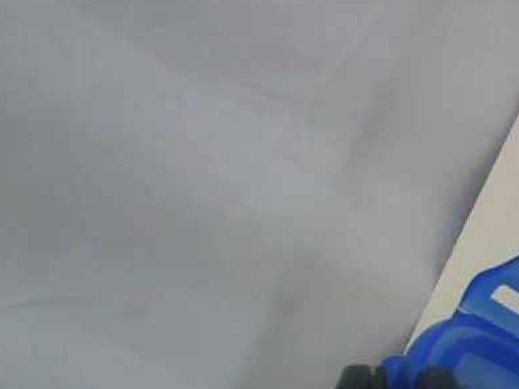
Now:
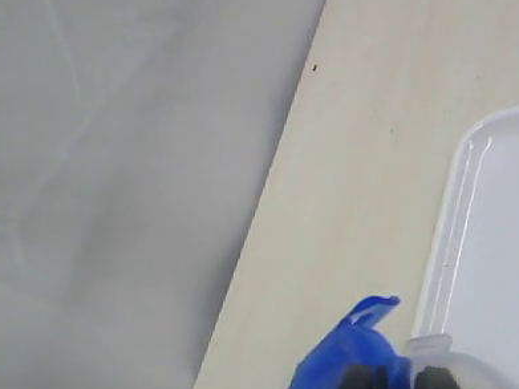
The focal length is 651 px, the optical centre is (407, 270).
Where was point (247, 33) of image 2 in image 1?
out of view
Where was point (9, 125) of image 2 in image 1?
[311, 7]
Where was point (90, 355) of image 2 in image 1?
[350, 245]
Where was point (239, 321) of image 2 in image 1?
[488, 235]
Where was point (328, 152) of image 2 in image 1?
out of view
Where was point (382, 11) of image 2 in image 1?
out of view
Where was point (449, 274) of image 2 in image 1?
out of view
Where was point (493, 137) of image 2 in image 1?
out of view
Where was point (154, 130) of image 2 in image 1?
[433, 26]
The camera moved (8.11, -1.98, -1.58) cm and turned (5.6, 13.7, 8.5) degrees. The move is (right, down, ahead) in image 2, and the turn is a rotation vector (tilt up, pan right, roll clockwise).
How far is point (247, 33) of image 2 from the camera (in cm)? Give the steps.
In image 1: out of view, so can't triangulate
Depth by eye: about 62.8 cm
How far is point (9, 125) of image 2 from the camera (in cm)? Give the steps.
In image 1: (311, 7)
Lens distortion: too large to triangulate
Depth by eye: about 48.5 cm
